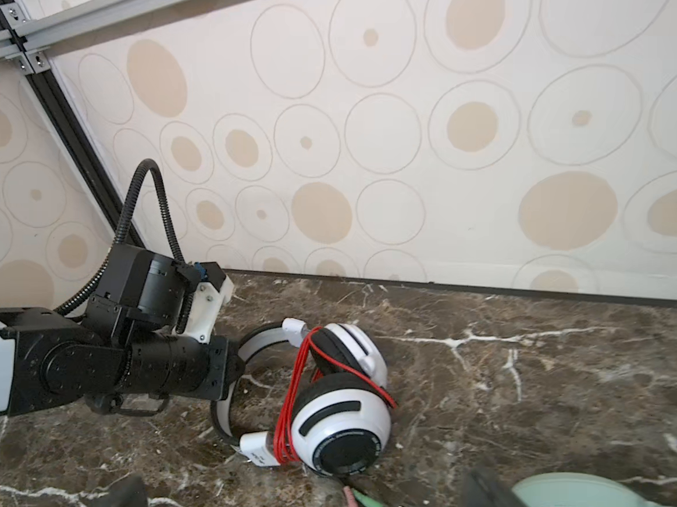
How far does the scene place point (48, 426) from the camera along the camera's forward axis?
50.6 centimetres

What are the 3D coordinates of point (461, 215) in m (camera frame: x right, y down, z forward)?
(0.168, -0.049, 0.563)

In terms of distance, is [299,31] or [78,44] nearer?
[299,31]

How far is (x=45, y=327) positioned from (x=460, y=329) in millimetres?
452

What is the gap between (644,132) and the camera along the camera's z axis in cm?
44.6

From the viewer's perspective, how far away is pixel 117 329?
0.31 metres

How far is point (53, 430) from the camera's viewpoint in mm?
499

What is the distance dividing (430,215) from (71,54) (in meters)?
0.61

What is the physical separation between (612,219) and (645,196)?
3.9 cm

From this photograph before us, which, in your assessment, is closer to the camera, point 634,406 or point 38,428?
point 634,406

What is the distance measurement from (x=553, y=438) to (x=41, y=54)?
0.86m

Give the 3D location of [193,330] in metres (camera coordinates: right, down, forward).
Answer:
(-0.159, 0.079, 0.411)

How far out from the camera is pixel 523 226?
544mm

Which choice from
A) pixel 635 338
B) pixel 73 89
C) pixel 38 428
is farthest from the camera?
pixel 73 89

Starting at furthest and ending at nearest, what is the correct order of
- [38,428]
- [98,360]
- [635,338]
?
1. [38,428]
2. [635,338]
3. [98,360]

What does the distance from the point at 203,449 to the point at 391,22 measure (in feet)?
1.67

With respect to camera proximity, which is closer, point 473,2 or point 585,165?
point 473,2

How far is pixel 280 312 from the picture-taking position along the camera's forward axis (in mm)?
609

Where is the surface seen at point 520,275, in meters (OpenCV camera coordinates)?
(0.258, 0.031, 0.582)

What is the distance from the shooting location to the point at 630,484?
354 mm

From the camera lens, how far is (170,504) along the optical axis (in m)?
0.40

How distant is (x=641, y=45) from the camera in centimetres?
40.7

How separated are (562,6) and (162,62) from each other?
503 mm
